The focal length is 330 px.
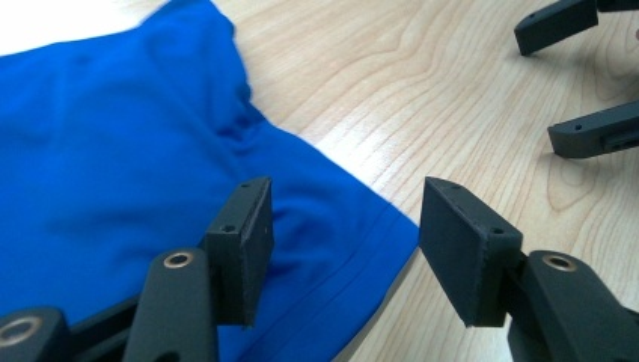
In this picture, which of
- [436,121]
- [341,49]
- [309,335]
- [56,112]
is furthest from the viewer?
[341,49]

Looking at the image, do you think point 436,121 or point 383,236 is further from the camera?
point 436,121

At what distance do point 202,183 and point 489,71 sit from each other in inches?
7.39

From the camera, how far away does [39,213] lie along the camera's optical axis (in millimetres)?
124

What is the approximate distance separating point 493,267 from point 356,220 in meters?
0.067

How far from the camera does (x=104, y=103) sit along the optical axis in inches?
5.19

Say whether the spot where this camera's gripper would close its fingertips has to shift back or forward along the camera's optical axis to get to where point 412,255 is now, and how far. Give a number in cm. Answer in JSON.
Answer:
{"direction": "forward", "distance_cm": 2.0}

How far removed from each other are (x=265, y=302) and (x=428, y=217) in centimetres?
5.6

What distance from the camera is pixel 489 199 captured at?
0.500 feet

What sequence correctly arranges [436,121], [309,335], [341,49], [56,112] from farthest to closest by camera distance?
[341,49] > [436,121] > [56,112] > [309,335]

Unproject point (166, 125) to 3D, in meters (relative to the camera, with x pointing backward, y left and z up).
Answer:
(-0.129, 0.061, 0.022)

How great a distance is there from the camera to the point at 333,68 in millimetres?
193

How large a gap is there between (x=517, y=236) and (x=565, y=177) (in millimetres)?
129

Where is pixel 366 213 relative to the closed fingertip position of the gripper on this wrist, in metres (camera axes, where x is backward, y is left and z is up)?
(-0.021, -0.010, -0.006)

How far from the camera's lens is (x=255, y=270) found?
78mm

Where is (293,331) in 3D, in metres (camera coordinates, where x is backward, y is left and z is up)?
(-0.111, 0.009, -0.051)

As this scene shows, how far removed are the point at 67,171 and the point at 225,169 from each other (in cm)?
6.7

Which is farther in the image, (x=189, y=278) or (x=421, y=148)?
(x=421, y=148)

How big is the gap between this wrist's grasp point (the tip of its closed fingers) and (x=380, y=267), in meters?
0.030

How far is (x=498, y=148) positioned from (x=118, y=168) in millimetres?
176

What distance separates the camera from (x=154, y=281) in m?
0.061

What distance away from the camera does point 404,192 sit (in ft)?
0.496

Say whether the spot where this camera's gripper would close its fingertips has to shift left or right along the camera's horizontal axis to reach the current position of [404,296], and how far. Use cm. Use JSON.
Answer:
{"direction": "right", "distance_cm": 2.3}

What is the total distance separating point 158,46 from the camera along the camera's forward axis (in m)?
0.143

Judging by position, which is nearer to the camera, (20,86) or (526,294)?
(526,294)

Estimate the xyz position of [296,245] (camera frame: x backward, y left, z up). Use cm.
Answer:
(-11.2, 0.8, -2.2)

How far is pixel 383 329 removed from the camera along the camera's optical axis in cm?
11.9
